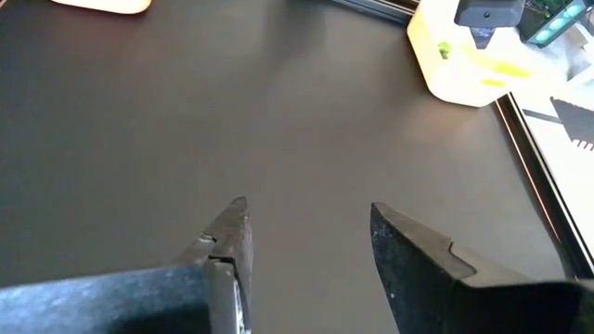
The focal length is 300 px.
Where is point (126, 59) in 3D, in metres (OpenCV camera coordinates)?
(-0.189, -0.119, 0.334)

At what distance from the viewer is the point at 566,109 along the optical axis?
2449 mm

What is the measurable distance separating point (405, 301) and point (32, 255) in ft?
0.88

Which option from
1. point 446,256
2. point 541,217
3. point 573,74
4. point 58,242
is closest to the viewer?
point 446,256

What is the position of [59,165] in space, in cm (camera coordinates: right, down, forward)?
(-20.5, -0.1, 25.9)

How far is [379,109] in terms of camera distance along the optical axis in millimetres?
422

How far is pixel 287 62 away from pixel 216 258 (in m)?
0.38

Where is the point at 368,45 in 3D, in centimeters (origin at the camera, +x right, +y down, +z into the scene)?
(11.8, -19.8, 49.1)

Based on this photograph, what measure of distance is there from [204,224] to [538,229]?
1.406 feet

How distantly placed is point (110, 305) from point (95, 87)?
0.34m

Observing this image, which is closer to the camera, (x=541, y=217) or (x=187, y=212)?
(x=187, y=212)

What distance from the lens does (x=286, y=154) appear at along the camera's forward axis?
1.104 feet

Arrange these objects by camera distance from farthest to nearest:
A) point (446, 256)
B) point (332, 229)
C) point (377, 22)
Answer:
point (377, 22)
point (332, 229)
point (446, 256)

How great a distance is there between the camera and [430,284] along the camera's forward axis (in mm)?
68

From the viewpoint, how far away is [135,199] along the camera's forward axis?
10.39 inches

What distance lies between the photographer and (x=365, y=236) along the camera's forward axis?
0.32m

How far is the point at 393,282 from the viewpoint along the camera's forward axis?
8.7 centimetres

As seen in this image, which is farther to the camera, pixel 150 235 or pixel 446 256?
pixel 150 235

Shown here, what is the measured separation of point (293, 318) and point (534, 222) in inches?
14.23

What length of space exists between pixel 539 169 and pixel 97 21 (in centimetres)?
62.6

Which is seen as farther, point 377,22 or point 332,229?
point 377,22

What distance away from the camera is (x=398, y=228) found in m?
0.09

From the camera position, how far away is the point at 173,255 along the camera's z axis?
0.25 m
